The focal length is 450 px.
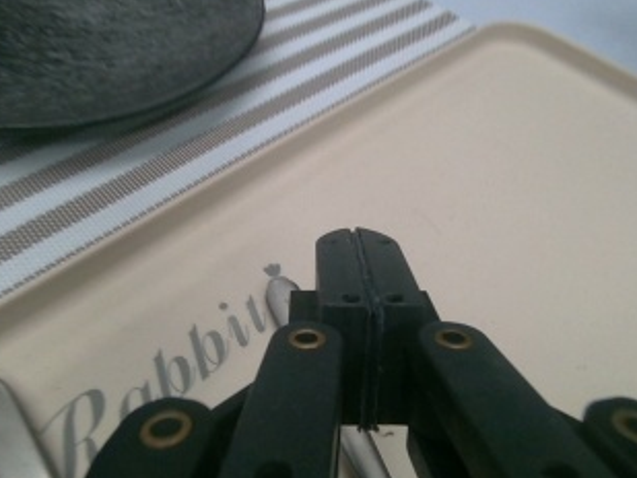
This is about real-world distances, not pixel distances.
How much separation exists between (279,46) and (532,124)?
0.487 feet

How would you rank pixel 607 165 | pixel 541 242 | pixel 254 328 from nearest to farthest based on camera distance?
pixel 254 328
pixel 541 242
pixel 607 165

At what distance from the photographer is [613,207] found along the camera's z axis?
0.214 m

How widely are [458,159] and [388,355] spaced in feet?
0.533

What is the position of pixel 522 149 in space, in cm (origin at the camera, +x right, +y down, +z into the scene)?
(10.4, -4.6, 23.0)

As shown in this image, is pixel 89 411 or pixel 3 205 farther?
pixel 3 205

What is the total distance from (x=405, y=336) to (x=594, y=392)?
0.119 m

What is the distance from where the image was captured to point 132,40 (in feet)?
0.751

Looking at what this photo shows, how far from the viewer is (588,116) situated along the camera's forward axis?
0.257m

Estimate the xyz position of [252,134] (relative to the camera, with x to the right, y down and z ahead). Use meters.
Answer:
(-0.031, -0.049, 0.211)

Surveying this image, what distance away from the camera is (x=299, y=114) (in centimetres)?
22.5

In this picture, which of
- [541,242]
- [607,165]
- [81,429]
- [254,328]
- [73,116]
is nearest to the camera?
[81,429]

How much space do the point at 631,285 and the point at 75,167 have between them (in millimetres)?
237

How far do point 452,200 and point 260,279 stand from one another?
0.311ft

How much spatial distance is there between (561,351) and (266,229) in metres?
0.118

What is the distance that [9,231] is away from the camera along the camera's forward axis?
161 mm

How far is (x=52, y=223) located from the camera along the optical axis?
0.166 m

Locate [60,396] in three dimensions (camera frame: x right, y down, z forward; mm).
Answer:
(-76, 46, 129)

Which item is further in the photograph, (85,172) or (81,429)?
(85,172)

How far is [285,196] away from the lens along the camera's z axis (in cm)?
18.8

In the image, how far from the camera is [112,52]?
0.723ft

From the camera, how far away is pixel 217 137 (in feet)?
0.678
